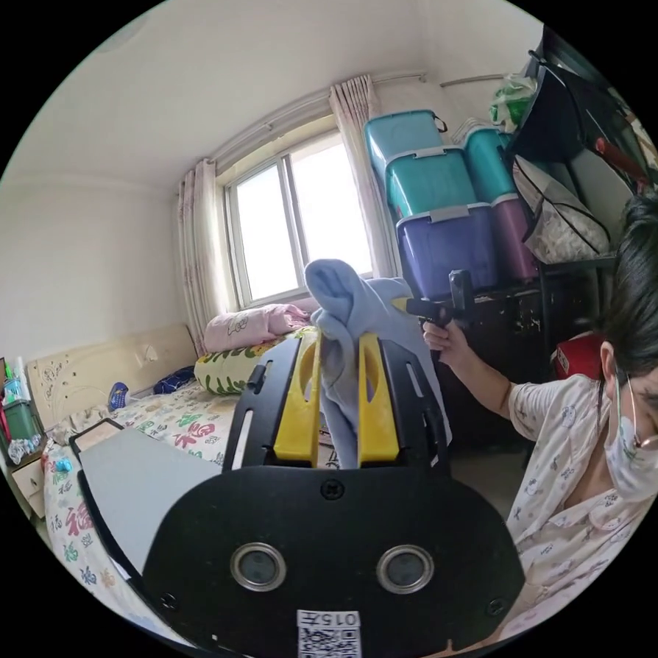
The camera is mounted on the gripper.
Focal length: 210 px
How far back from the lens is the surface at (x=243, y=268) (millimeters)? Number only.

2615

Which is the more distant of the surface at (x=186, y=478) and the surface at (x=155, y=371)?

surface at (x=155, y=371)

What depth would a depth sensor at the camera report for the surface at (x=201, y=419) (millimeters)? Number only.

1153

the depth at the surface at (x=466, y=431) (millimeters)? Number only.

1069

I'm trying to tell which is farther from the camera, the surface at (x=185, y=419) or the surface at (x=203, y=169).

surface at (x=203, y=169)

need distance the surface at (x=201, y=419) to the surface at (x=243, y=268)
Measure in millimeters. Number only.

2068

